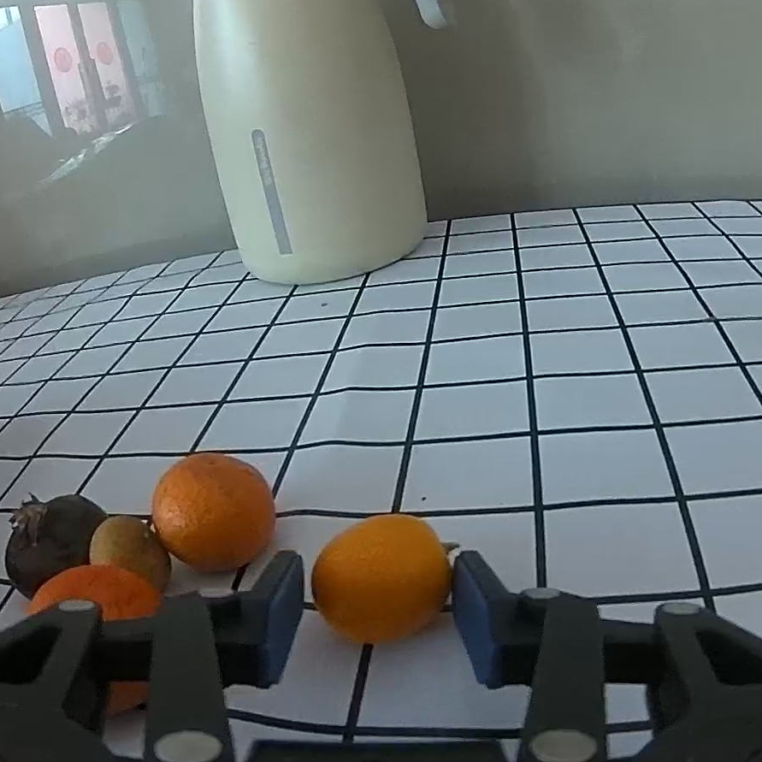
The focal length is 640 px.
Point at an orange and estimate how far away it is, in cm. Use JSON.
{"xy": [381, 577], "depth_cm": 13.4}
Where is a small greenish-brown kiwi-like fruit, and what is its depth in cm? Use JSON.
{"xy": [125, 543], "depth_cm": 18.2}
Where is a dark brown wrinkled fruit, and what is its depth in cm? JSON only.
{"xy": [53, 531], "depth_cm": 19.2}
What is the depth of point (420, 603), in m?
0.14
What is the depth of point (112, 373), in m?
0.35
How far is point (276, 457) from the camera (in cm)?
25.0
